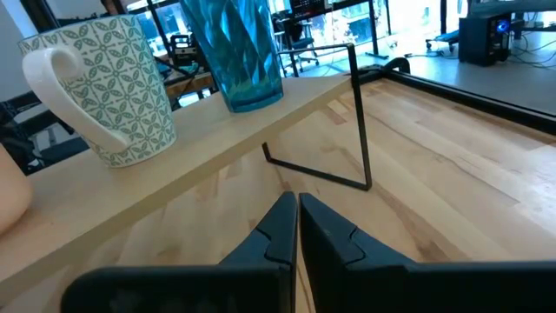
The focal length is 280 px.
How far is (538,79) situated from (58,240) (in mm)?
3387

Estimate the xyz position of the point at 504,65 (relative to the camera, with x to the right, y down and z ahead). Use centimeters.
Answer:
(236.0, -94.0, 289.8)

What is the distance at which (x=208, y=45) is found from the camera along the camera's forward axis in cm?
26.6

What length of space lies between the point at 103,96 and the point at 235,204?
246mm

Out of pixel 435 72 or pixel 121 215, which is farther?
pixel 435 72

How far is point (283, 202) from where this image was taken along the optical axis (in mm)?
95

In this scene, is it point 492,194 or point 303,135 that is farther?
point 303,135

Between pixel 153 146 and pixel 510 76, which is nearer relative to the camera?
pixel 153 146

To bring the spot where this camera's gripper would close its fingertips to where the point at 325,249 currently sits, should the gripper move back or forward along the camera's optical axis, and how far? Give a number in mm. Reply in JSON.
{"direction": "back", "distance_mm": 35}

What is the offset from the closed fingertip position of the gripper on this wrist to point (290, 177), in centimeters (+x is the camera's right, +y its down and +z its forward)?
(1.2, 1.4, 32.9)

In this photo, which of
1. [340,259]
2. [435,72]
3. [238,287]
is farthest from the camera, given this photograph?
[435,72]

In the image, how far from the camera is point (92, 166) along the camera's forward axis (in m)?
0.251

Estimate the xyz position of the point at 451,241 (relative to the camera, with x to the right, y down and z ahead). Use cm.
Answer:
(16.5, 8.0, 26.5)

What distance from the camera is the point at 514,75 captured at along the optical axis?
8.625 feet

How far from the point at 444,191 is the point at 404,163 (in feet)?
0.248

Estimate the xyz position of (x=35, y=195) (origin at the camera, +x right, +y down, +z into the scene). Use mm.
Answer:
(-195, 31, 227)

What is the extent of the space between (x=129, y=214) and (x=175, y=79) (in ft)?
6.326

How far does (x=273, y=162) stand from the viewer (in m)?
0.493

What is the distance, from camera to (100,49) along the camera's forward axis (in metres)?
0.192

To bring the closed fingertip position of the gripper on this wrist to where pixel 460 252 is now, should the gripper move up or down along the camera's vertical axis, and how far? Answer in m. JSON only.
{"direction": "down", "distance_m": 0.068}

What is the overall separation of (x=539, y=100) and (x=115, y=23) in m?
2.890

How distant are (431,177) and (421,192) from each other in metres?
0.032

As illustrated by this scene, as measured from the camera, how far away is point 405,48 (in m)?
4.324

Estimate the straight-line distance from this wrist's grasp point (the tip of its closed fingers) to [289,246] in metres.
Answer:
0.044

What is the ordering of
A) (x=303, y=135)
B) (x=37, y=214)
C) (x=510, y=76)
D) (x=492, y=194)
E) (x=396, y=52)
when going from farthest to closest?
1. (x=396, y=52)
2. (x=510, y=76)
3. (x=303, y=135)
4. (x=492, y=194)
5. (x=37, y=214)

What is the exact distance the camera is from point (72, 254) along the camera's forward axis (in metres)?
0.157

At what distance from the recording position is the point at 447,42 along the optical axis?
142.99 inches
